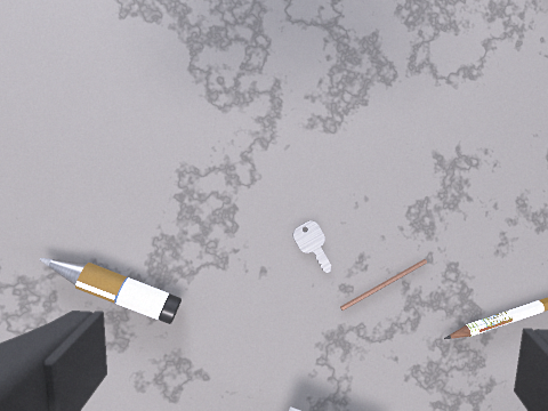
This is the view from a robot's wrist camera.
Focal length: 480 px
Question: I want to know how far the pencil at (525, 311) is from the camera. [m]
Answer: 0.34 m.

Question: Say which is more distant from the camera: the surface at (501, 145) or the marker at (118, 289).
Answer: The surface at (501, 145).

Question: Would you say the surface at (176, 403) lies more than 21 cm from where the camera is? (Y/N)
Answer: Y.

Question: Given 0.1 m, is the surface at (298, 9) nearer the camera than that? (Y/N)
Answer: N.

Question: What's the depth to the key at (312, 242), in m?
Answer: 0.33 m.

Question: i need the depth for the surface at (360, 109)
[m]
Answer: 0.34 m.

